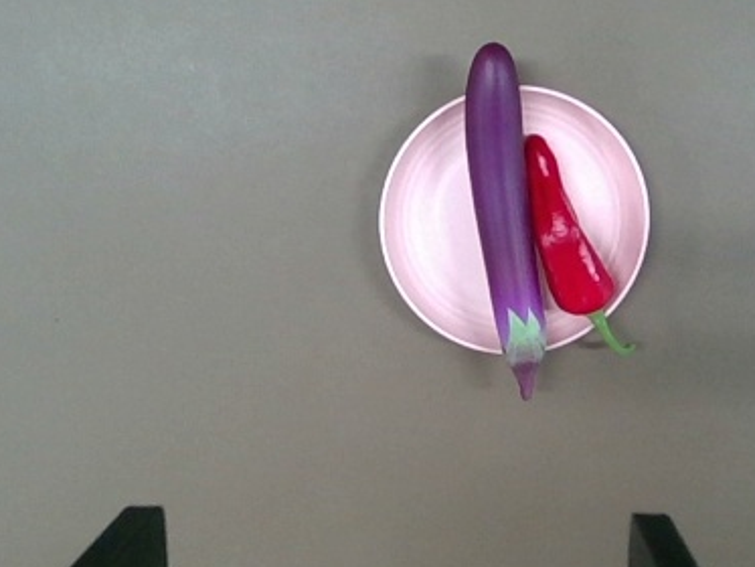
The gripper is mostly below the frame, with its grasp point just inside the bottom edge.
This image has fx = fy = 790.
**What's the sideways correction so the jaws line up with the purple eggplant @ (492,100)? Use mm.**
40 millimetres right

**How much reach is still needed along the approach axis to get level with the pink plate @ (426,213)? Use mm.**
431 millimetres

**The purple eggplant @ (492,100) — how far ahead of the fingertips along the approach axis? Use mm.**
375 millimetres

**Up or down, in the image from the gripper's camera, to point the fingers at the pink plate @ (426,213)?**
up

